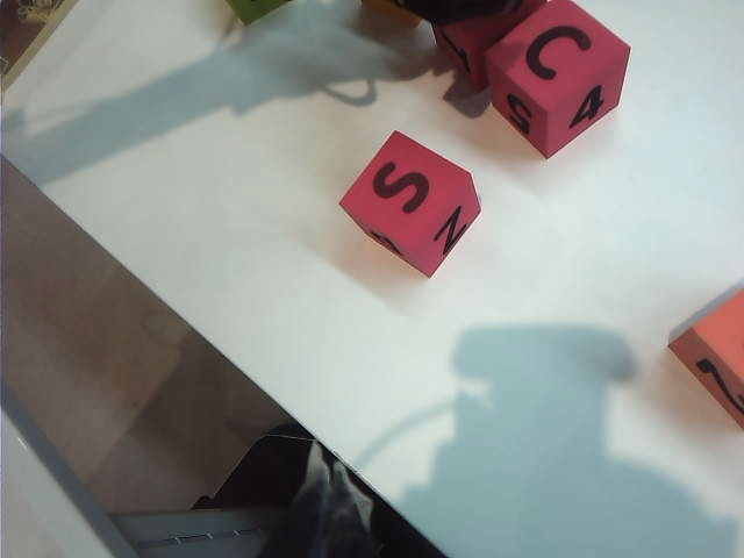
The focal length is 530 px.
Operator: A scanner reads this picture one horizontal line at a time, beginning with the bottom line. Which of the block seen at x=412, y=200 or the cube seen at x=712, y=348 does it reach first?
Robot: the cube
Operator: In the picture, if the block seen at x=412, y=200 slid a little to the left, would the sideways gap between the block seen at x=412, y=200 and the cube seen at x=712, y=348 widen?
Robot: yes
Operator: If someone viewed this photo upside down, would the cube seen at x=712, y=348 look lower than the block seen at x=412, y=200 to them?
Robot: no
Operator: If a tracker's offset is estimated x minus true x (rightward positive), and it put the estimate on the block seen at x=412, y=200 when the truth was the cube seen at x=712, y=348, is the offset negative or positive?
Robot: negative
